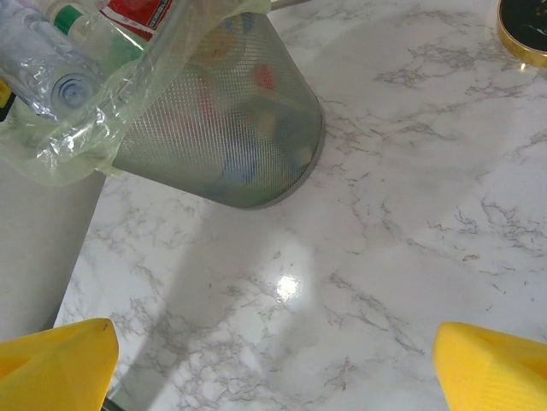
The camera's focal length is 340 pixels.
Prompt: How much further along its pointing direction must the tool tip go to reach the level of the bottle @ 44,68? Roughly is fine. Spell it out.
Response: eighteen centimetres

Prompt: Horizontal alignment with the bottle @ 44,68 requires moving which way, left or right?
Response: left

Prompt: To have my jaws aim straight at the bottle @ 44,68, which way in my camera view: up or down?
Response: up

